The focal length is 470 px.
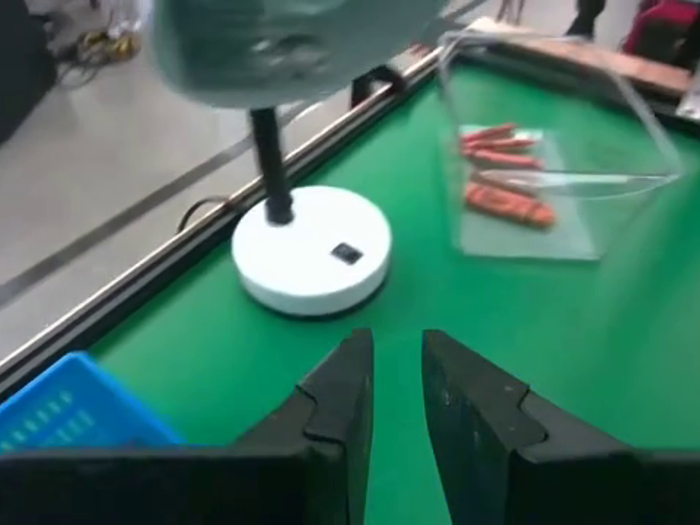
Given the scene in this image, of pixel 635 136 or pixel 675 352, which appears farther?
pixel 635 136

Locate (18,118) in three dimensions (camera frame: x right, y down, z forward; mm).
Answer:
(-1405, -608, 2001)

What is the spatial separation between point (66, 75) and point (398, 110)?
2.420 m

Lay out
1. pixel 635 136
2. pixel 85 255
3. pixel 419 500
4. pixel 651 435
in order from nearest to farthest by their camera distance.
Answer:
pixel 419 500
pixel 651 435
pixel 635 136
pixel 85 255

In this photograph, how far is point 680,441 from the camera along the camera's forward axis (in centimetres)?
29.4

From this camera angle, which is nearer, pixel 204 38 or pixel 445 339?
pixel 445 339

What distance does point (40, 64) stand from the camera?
214.7 cm

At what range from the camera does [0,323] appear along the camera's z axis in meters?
1.333

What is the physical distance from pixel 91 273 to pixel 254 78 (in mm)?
1455

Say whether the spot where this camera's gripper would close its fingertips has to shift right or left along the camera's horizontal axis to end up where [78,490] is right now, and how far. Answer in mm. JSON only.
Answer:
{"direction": "left", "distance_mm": 32}

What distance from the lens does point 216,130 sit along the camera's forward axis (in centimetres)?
202.0

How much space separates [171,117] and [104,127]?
27.8 cm

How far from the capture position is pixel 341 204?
0.398 m

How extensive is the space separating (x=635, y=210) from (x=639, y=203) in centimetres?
1.1

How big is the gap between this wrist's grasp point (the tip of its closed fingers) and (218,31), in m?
0.169

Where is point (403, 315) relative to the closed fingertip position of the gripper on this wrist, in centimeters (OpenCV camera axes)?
(2.9, 2.0, 25.0)

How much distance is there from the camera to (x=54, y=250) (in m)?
1.526

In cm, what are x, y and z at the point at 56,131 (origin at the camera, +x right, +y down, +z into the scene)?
(-124.0, -55.1, 199.6)

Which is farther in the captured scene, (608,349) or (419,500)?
(608,349)

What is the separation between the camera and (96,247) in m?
1.538

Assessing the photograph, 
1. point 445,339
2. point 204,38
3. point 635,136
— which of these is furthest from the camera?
point 635,136

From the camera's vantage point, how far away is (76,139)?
195.6 cm

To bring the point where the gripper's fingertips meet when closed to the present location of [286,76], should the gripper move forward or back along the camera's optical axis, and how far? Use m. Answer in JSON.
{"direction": "forward", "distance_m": 0.125}

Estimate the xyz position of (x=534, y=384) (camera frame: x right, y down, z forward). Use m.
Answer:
(0.127, 0.084, 0.321)

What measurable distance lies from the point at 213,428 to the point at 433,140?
37.0 centimetres

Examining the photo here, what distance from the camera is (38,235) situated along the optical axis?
1.573m

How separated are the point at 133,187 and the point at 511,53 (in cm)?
151.1
